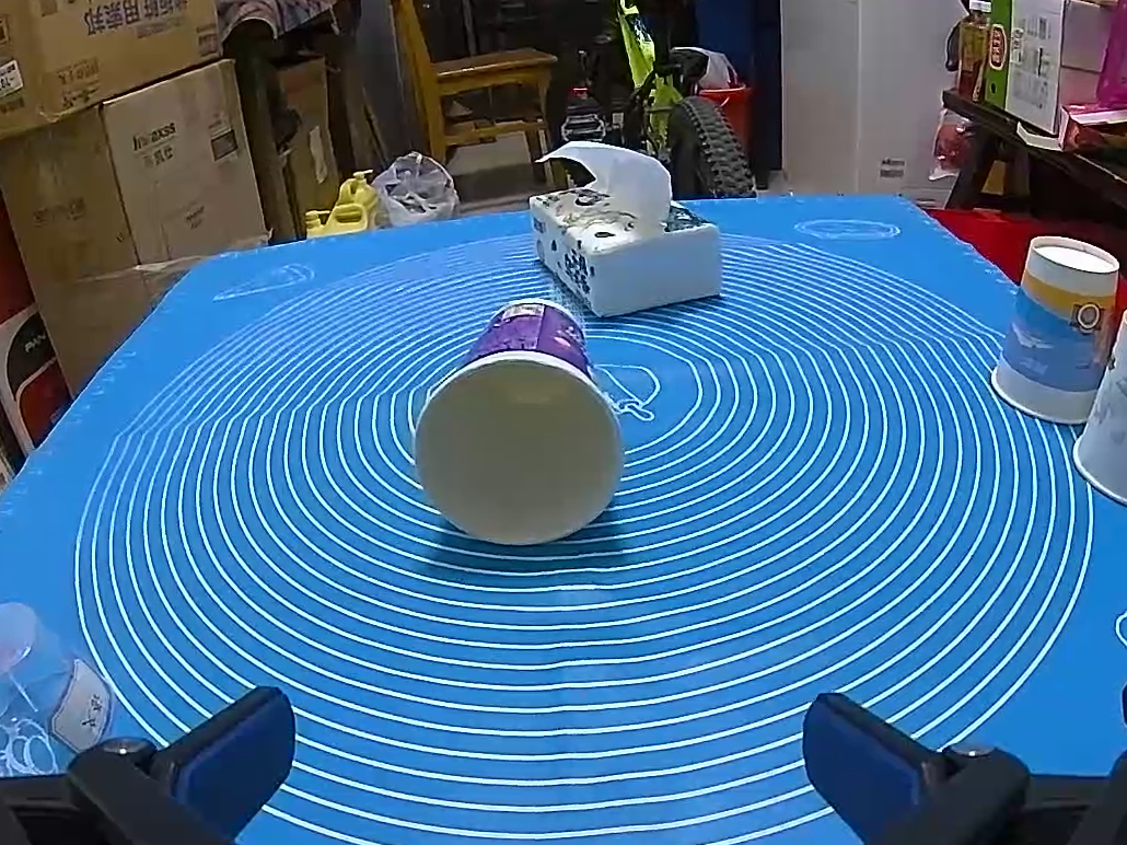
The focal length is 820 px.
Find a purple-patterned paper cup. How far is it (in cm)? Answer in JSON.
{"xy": [519, 458], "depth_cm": 31.5}
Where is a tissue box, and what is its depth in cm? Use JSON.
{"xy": [592, 245], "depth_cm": 48.0}
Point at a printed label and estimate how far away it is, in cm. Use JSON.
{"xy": [81, 719], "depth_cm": 25.2}
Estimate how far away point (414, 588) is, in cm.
32.1
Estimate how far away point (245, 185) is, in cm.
128.6
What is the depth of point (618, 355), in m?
0.467
